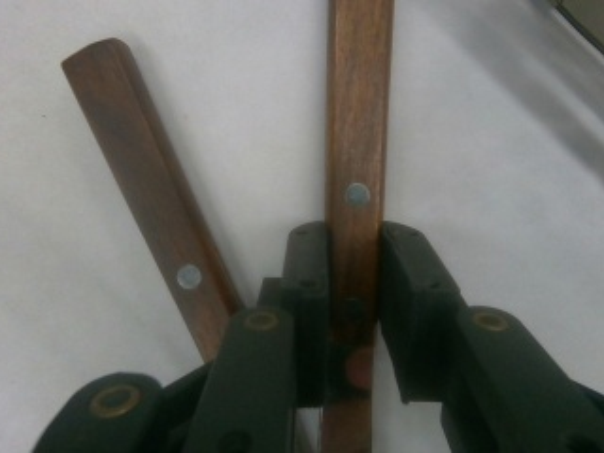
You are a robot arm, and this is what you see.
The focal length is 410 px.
- Depth of the surface at (87, 323) from the viewer? Tell me briefly.
- The surface at (87, 323) appears at a camera distance of 0.114 m.
- Depth of the surface at (23, 80) from the viewer? Tell me briefly.
- The surface at (23, 80) appears at a camera distance of 0.111 m.
- Depth of the surface at (359, 327) from the viewer? Tell me briefly.
- The surface at (359, 327) appears at a camera distance of 0.088 m.
